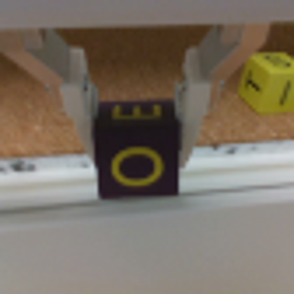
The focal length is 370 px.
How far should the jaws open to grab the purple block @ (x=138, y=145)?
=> 3.5 centimetres
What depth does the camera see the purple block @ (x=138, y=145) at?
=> It's roughly 16.0 centimetres from the lens.
